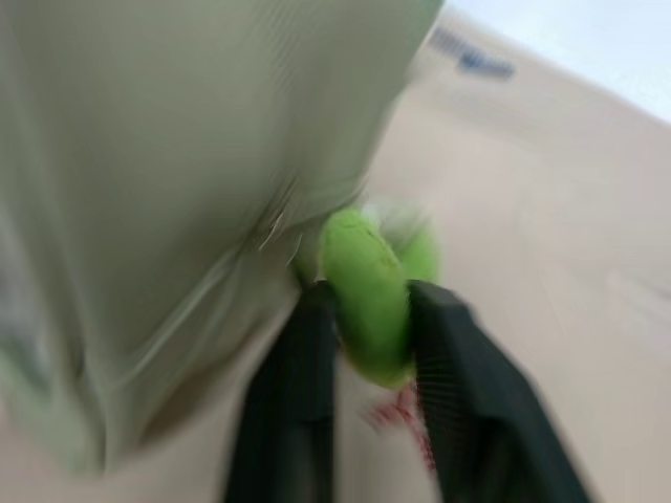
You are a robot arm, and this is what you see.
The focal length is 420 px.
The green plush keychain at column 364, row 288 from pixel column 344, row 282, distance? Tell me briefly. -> Around 0.5cm.
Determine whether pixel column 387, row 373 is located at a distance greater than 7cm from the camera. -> Yes.
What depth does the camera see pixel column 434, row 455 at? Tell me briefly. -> 7.4cm.
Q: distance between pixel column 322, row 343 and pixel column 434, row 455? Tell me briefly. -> 2.9cm or so.
